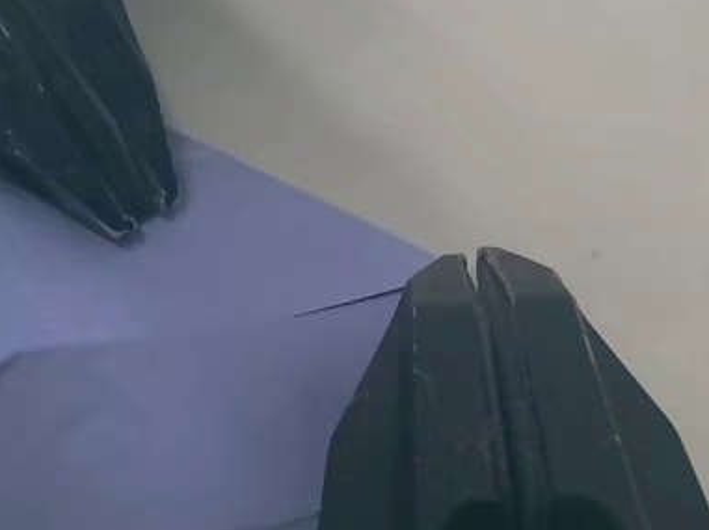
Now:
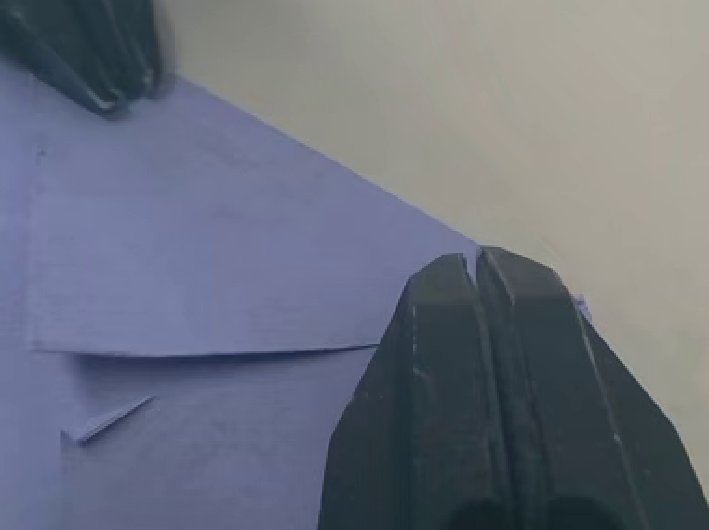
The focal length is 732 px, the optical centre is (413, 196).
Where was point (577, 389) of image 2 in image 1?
on the gripper
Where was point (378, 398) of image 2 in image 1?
on the gripper
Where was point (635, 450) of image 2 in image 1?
on the gripper
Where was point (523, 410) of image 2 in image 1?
on the gripper
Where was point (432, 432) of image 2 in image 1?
on the gripper
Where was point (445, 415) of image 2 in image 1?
on the gripper
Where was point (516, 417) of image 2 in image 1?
on the gripper
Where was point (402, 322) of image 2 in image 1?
on the gripper
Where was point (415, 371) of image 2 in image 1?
on the gripper
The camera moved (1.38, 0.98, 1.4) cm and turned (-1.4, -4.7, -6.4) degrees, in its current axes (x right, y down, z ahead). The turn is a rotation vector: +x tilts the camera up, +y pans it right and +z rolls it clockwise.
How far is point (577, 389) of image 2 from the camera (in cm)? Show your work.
Match in image 1: it moves with the camera, so can't triangulate
Depth ≈ 6.6 cm
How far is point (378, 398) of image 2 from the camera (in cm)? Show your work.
Match in image 1: it moves with the camera, so can't triangulate
Depth ≈ 6.8 cm
